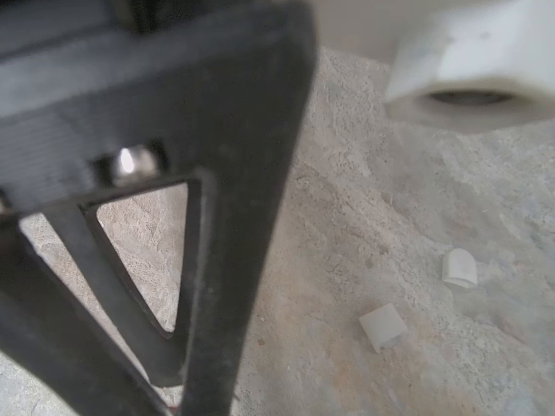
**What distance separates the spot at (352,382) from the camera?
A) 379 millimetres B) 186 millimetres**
B

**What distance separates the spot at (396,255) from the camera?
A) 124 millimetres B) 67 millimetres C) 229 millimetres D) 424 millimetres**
C

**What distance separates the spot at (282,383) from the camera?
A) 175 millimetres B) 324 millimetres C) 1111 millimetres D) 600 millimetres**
A

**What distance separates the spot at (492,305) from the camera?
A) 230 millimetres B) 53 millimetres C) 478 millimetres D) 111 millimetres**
A

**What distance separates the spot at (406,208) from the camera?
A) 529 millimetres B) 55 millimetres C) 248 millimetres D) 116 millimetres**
C

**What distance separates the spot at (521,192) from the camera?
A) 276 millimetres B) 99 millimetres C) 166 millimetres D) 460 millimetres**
A

